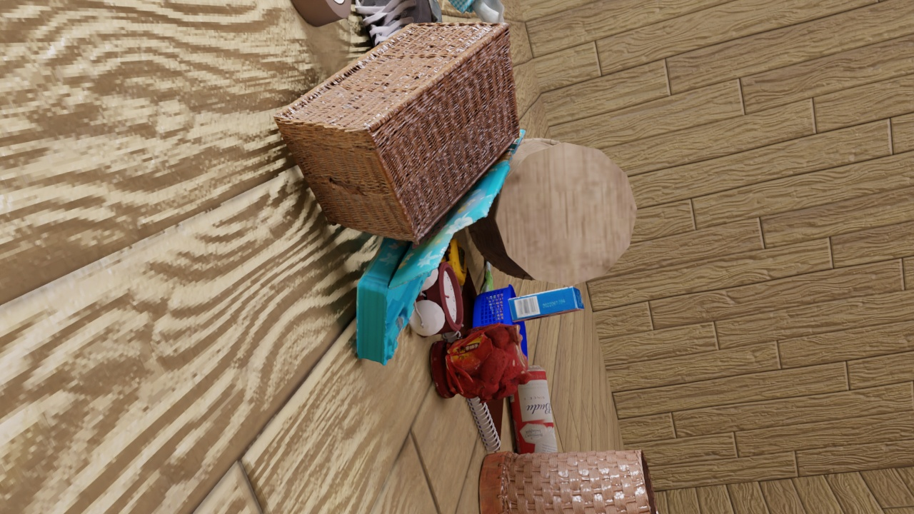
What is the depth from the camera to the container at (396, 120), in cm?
56.9
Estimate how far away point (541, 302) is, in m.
0.895
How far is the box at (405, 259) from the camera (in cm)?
61.9
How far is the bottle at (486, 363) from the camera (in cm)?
77.0
